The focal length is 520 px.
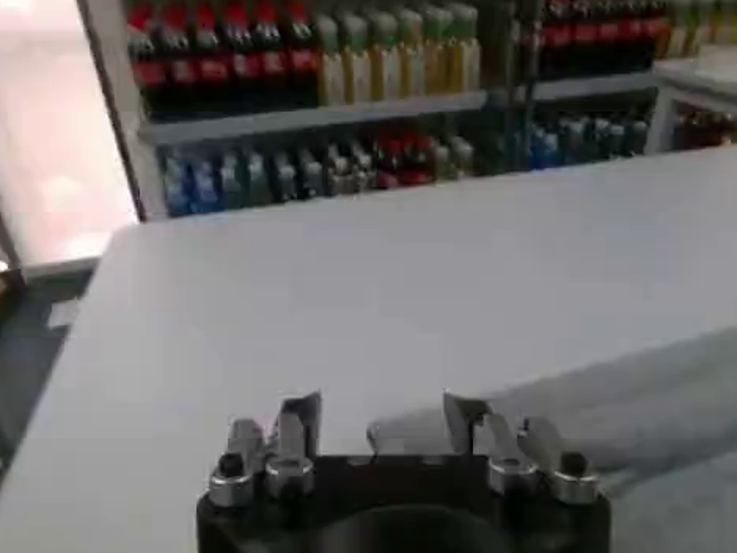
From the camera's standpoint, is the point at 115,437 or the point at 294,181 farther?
the point at 294,181

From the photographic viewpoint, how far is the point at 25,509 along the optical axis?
28.3cm

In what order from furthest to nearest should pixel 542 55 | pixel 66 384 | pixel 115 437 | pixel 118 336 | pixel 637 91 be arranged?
pixel 637 91 > pixel 542 55 > pixel 118 336 > pixel 66 384 > pixel 115 437

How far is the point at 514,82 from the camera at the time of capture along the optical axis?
1302 millimetres

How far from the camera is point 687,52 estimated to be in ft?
4.911

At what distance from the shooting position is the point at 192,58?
1.192 meters

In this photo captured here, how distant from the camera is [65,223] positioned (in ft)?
6.212

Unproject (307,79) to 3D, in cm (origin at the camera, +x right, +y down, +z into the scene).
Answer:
(-15.5, -49.2, 129.5)

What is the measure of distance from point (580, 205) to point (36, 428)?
0.565m

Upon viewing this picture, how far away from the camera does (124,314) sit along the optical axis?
446 millimetres

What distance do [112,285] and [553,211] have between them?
47.5 centimetres

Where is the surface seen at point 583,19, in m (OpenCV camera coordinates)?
(0.569, -0.681, 1.387)

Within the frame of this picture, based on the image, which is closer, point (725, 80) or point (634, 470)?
point (634, 470)

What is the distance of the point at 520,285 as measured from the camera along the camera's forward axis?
46.4 centimetres

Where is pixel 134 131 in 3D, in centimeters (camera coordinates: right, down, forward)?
(-55.7, -34.5, 121.5)

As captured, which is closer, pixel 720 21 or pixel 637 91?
pixel 720 21

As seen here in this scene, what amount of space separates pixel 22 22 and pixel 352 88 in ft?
3.625

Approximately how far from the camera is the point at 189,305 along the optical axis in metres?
0.454

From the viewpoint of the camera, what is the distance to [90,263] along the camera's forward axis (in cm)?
198.5

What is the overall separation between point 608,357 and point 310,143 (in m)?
1.289

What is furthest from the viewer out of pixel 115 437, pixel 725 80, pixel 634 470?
pixel 725 80

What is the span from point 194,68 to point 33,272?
1247mm

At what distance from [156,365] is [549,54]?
1384 mm
